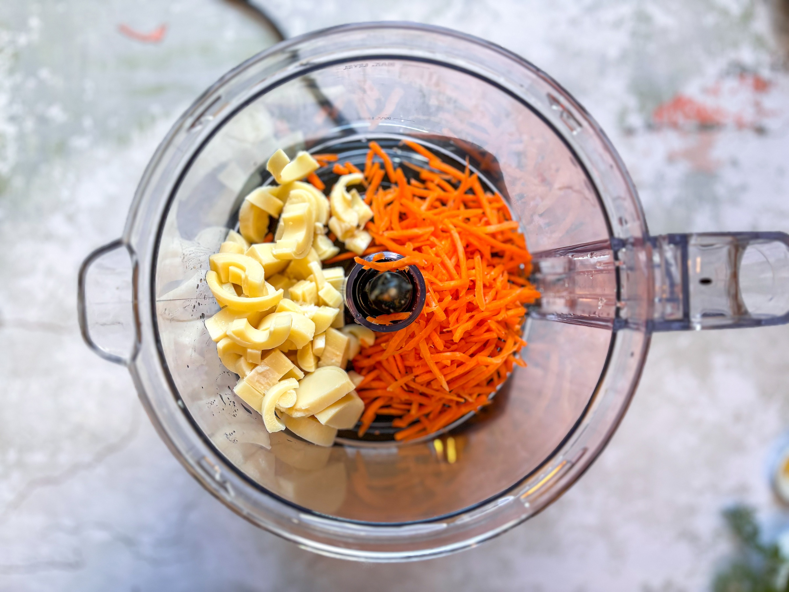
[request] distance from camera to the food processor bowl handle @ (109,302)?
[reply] The food processor bowl handle @ (109,302) sits about 340 millimetres away.
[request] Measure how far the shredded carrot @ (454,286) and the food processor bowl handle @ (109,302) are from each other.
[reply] I get 161 millimetres.
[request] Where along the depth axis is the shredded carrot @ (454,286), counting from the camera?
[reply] Depth: 315 millimetres.
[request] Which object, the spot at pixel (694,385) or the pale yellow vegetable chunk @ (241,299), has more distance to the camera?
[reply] Farther: the spot at pixel (694,385)
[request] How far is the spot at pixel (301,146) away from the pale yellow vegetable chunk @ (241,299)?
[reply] The distance is about 98 millimetres.
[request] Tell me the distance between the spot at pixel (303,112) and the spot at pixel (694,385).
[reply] Just about 290 millimetres.
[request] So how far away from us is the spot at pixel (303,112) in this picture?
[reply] 357 millimetres or so.
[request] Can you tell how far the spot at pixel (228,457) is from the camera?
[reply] Roughly 340 millimetres from the viewpoint.
